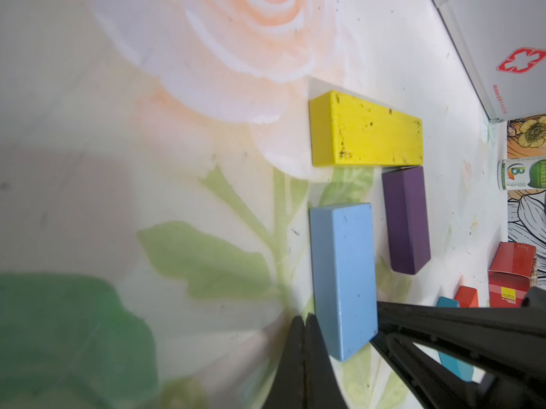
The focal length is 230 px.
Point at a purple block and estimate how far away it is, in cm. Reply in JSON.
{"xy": [404, 193], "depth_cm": 13.9}
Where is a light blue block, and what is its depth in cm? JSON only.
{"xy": [340, 223], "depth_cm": 9.8}
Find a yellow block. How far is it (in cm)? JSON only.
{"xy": [363, 133], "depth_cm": 10.9}
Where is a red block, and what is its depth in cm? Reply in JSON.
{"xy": [466, 296], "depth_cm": 23.6}
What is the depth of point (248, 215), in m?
0.08
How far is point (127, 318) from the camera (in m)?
0.06
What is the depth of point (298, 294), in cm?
9.9
